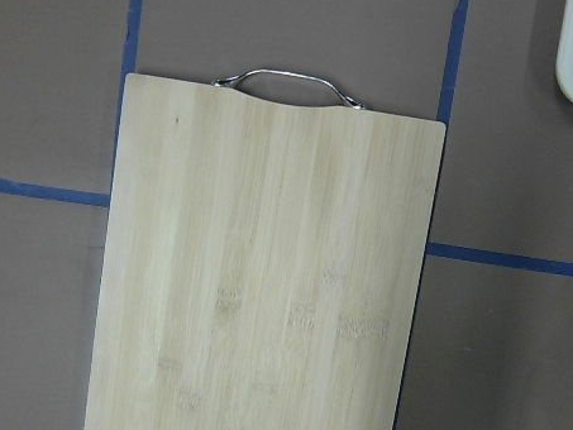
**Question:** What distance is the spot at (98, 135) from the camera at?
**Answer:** About 47.4 cm.

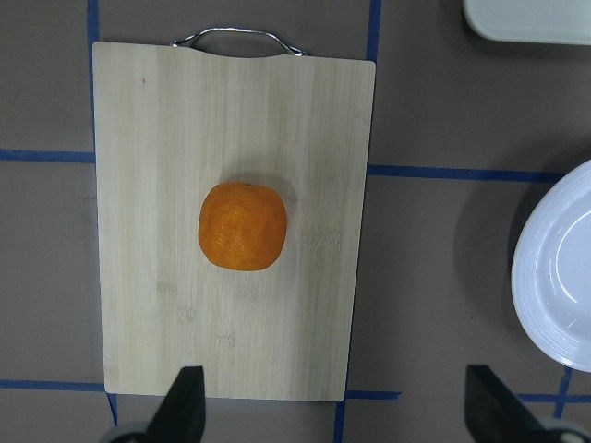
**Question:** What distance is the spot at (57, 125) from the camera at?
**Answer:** About 38.4 cm.

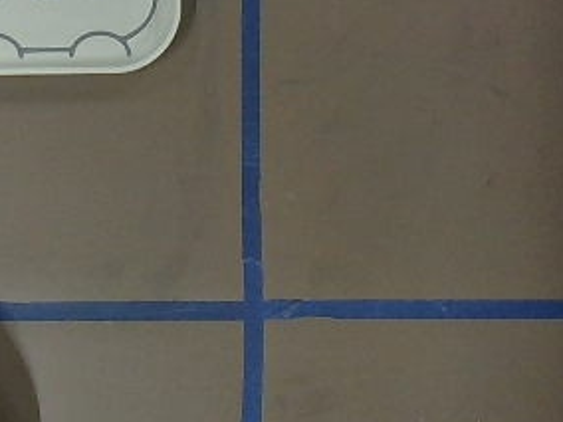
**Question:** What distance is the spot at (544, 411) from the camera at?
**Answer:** About 49.5 cm.

